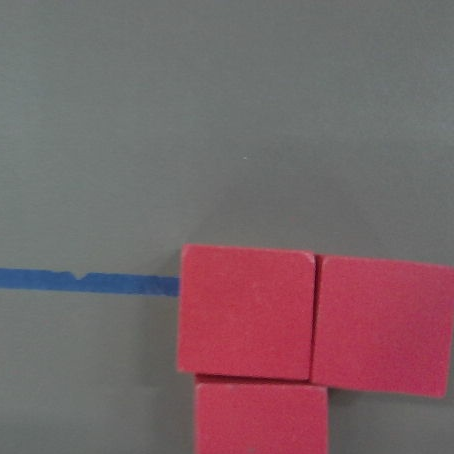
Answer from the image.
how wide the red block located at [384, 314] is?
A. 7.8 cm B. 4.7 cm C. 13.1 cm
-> B. 4.7 cm
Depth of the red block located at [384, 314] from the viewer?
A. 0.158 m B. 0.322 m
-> A. 0.158 m
